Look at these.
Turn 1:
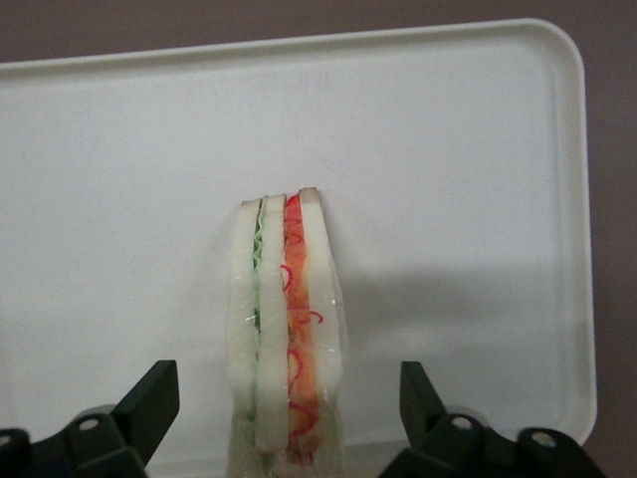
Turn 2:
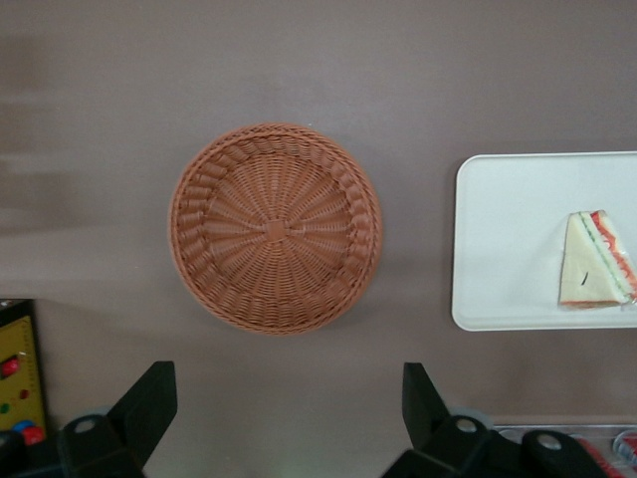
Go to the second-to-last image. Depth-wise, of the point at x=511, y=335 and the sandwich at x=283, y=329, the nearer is the sandwich at x=283, y=329.
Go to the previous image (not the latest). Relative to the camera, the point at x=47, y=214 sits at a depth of 228 mm.
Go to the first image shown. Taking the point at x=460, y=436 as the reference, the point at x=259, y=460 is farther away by 52 mm.
